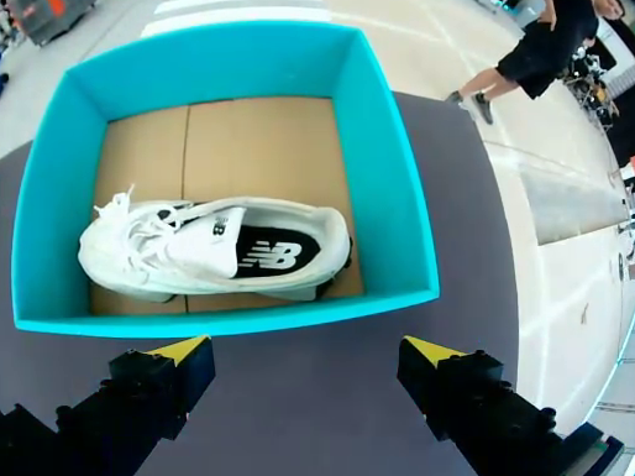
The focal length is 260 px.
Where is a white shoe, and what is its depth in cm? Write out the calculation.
Location: (216, 249)
Edges: (213, 294), (216, 201)
Span in the image = √((216 − 213)² + (294 − 201)²) = 93 px
Actual span ≈ 7.2 cm
Depth = focal length × actual span ÷ span in the image = 260 × 7.2 ÷ 93 = 20.1 cm
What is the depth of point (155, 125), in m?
0.29
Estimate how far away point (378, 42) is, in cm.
147.4
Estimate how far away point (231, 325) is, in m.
0.15
